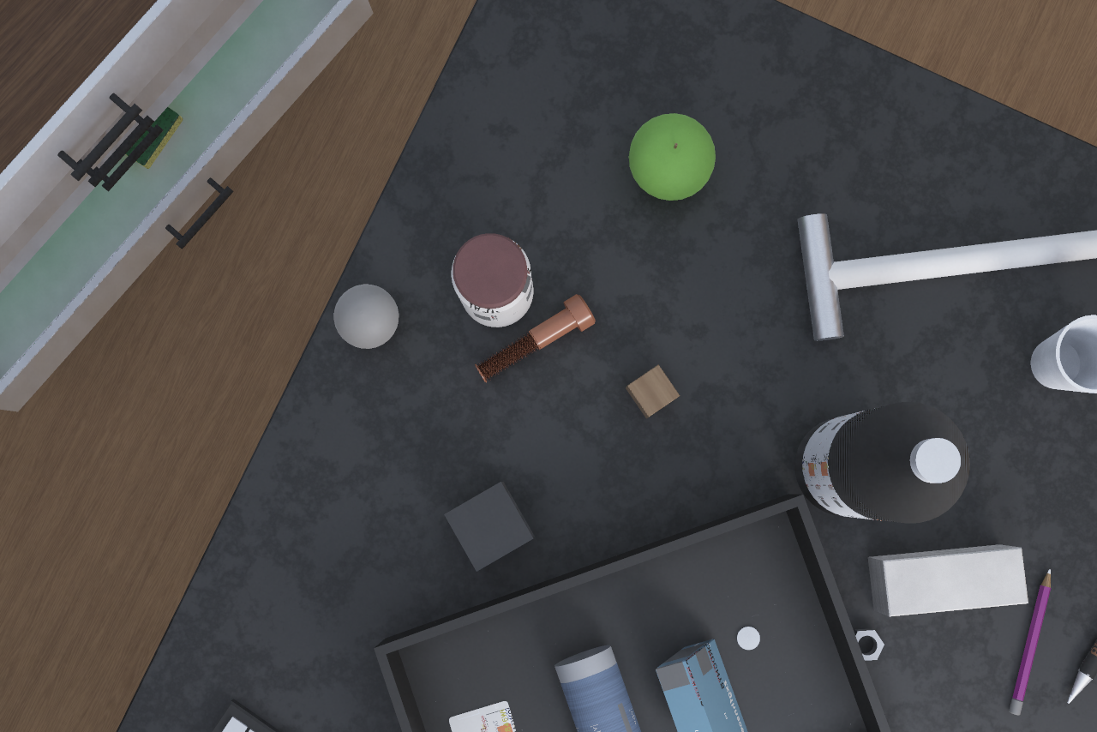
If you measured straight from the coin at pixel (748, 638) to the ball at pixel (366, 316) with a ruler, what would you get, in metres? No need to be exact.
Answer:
0.4 meters
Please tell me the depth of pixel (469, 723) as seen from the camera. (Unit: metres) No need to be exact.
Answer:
1.2 meters
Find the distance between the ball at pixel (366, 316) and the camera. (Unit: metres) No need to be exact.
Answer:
1.2 meters
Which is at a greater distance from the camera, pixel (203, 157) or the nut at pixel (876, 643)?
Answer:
Pixel (203, 157)
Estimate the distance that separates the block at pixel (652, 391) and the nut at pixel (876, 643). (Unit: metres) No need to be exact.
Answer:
0.3 meters
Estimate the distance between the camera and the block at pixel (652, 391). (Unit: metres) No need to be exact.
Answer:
1.2 meters
